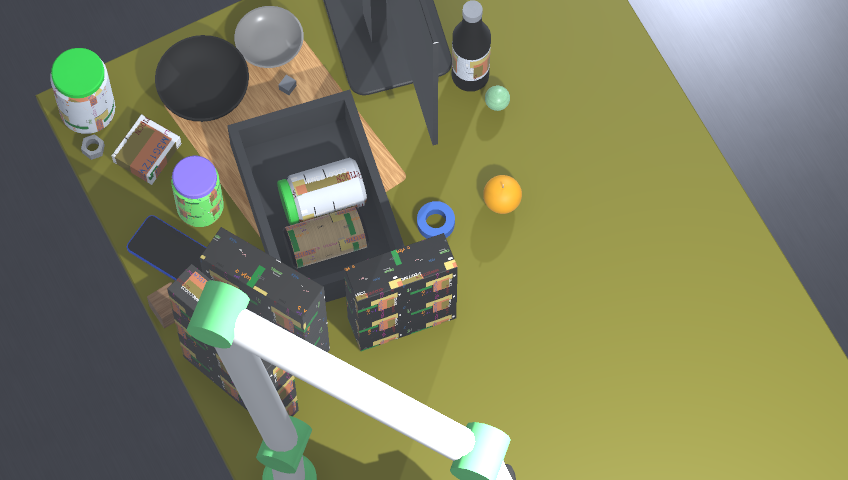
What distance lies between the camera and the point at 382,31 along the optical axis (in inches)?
175.32

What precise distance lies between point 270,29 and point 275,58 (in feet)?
0.172

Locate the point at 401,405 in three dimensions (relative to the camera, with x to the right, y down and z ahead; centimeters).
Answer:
(-2.9, 21.5, 364.7)

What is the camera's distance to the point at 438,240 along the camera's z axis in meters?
4.131

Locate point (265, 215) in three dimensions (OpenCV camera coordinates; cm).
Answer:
(-24.3, -3.8, 429.9)

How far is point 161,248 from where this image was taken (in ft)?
14.277

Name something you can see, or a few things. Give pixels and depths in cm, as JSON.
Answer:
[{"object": "box", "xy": [401, 292], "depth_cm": 412.7}]

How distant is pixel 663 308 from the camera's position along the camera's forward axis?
14.180ft

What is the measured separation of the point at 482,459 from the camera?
3662mm

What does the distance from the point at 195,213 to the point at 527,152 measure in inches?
21.01

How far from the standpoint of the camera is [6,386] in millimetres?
5040

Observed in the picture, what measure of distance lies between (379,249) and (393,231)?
0.075m

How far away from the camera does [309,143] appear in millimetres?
4423

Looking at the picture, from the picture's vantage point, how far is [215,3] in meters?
5.327

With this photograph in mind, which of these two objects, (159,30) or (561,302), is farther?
(159,30)

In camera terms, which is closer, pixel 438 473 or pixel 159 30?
pixel 438 473

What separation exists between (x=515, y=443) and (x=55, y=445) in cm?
109.9

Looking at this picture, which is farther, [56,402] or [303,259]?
[56,402]
